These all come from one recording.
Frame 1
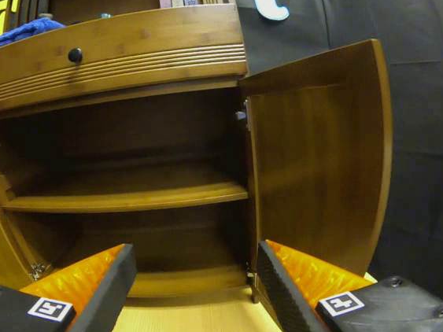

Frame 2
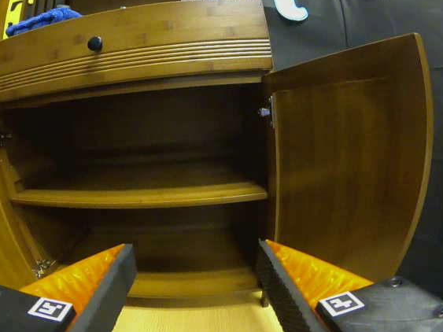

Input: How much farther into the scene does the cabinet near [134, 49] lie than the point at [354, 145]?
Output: 124 millimetres more distance.
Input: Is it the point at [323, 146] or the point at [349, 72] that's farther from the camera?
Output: Farther: the point at [323, 146]
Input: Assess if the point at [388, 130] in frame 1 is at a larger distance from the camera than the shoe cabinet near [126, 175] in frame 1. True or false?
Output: False.
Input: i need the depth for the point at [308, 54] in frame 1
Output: Around 990 millimetres.
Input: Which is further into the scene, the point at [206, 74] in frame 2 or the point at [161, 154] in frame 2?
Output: The point at [161, 154] in frame 2, it's more distant.
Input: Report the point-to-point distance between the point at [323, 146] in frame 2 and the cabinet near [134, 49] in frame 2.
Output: Straight line: 325 millimetres.
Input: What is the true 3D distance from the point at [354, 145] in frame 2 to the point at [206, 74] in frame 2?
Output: Best guess: 263 millimetres.
